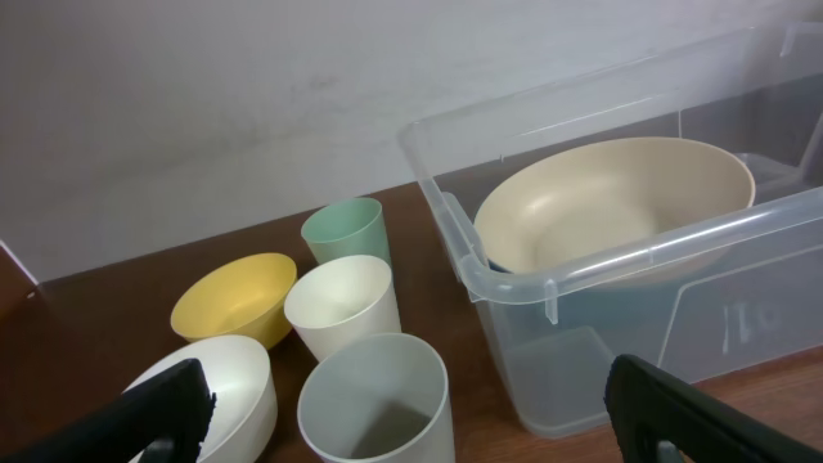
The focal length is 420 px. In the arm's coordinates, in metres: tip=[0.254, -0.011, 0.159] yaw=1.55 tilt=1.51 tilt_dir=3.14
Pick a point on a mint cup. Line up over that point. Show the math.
Mint cup: pixel (350, 217)
Spot straight below the gripper: below the picture
Gap right in the picture ≈ -0.084 m
Gap up in the picture ≈ 0.289 m
Picture right, in the arm's axes = (cos(yaw), sin(yaw)) = (cos(1.55), sin(1.55)) = (0.021, 1.000)
Picture up, in the arm's axes = (-sin(yaw), cos(yaw)) = (-1.000, 0.021)
Move = gap right × picture right + gap up × picture up = -0.084 × (0.021, 1.000) + 0.289 × (-1.000, 0.021) = (-0.291, -0.078) m
New position = tip + move = (0.254, -0.011) + (-0.291, -0.078) = (-0.037, -0.089) m
Length of the move = √((-0.291)² + (-0.078)²) = 0.301 m
Already lined up (within 0.02 m)? 0.301 ≥ 0.02, so no
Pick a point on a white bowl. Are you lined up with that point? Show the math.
White bowl: pixel (233, 355)
Spot straight below the gripper: below the picture
Gap right in the picture ≈ -0.176 m
Gap up in the picture ≈ 0.169 m
Picture right, in the arm's axes = (cos(yaw), sin(yaw)) = (cos(1.55), sin(1.55)) = (0.021, 1.000)
Picture up, in the arm's axes = (-sin(yaw), cos(yaw)) = (-1.000, 0.021)
Move = gap right × picture right + gap up × picture up = -0.176 × (0.021, 1.000) + 0.169 × (-1.000, 0.021) = (-0.173, -0.172) m
New position = tip + move = (0.254, -0.011) + (-0.173, -0.172) = (0.081, -0.183) m
Length of the move = √((-0.173)² + (-0.172)²) = 0.244 m
Lined up (within 0.02 m)? 0.244 ≥ 0.02, so no
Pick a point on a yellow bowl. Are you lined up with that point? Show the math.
Yellow bowl: pixel (229, 304)
Spot straight below the gripper: below the picture
Gap right in the picture ≈ -0.231 m
Gap up in the picture ≈ 0.270 m
Picture right, in the arm's axes = (cos(yaw), sin(yaw)) = (cos(1.55), sin(1.55)) = (0.021, 1.000)
Picture up, in the arm's axes = (-sin(yaw), cos(yaw)) = (-1.000, 0.021)
Move = gap right × picture right + gap up × picture up = -0.231 × (0.021, 1.000) + 0.270 × (-1.000, 0.021) = (-0.275, -0.225) m
New position = tip + move = (0.254, -0.011) + (-0.275, -0.225) = (-0.021, -0.236) m
Length of the move = √((-0.275)² + (-0.225)²) = 0.355 m
Lined up (within 0.02 m)? 0.355 ≥ 0.02, so no
